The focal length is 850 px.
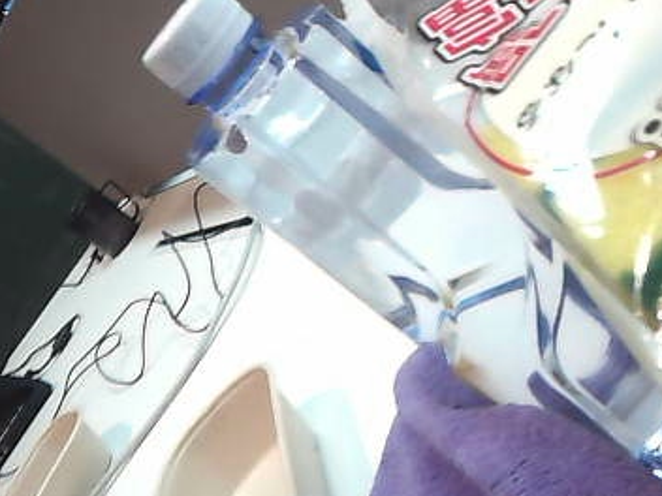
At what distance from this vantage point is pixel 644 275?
0.116 m

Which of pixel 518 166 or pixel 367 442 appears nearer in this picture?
pixel 518 166

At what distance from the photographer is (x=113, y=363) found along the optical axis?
39.21 inches

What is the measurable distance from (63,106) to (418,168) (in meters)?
1.101

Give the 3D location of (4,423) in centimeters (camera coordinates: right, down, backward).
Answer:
(-46.9, 25.3, -120.5)

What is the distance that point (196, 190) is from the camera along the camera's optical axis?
47.87 inches

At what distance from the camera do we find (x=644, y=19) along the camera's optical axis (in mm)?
140

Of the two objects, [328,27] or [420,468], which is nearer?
[328,27]

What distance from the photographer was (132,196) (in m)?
1.458

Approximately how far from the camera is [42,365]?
1335 mm

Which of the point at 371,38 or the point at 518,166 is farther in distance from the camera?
the point at 371,38

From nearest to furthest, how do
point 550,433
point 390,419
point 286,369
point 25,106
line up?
1. point 550,433
2. point 390,419
3. point 286,369
4. point 25,106

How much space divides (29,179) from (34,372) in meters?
2.471

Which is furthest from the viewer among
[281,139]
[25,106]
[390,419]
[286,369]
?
[25,106]

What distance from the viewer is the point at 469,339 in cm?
27.3

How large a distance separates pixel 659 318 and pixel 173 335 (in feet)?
2.607

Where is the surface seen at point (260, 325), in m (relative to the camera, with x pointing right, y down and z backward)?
(-0.059, 0.065, -0.708)

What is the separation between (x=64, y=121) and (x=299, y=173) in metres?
1.140

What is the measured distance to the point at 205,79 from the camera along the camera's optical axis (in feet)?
0.793

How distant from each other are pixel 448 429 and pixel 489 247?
67 millimetres

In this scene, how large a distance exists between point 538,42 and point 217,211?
918 millimetres

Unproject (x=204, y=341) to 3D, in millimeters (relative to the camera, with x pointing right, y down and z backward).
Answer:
(-117, 86, -782)

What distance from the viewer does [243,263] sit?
2.742ft
